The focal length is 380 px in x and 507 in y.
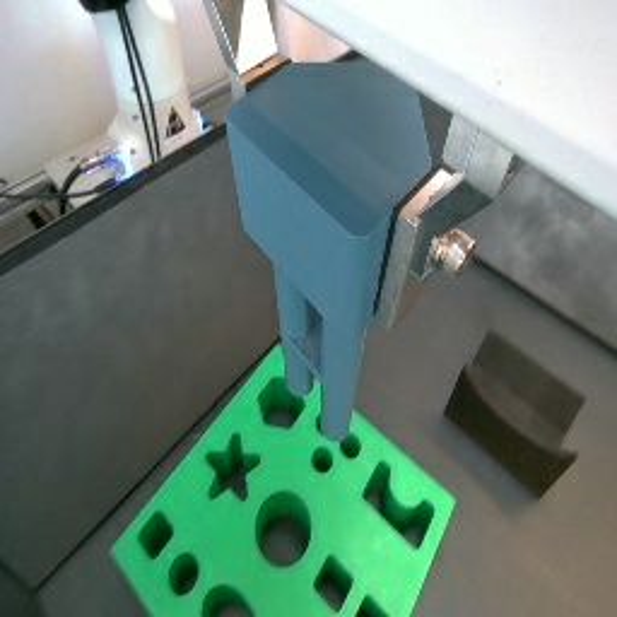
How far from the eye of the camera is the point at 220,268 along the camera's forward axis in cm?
47.3

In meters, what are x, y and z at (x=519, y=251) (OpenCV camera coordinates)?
(0.333, -0.068, 0.572)

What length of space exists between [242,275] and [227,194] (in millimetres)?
80

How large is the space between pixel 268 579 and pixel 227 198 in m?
0.329

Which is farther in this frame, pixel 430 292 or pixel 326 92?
pixel 430 292

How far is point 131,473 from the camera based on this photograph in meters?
0.411

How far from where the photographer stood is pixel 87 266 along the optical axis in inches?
15.44

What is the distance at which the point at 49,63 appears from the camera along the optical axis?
691 millimetres

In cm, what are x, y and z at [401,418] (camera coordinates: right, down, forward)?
(12.3, 9.9, 46.4)

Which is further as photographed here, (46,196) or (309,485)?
(46,196)

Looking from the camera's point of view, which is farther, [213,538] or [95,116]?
[95,116]

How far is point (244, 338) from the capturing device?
0.489m

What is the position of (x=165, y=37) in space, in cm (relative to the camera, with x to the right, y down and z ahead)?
(-19.1, -28.9, 52.6)

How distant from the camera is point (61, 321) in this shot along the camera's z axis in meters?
0.377

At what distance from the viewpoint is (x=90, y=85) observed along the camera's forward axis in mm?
755

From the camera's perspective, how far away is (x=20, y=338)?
35.8 cm

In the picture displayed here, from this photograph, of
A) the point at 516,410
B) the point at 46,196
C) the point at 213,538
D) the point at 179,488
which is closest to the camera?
the point at 213,538

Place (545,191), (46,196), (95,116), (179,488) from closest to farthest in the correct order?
1. (179,488)
2. (545,191)
3. (46,196)
4. (95,116)

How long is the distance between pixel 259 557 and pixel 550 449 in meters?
0.297

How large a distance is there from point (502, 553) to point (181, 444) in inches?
14.16

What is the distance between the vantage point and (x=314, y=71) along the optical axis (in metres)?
0.148

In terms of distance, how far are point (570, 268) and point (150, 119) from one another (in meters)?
0.642

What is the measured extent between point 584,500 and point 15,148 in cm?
98.0
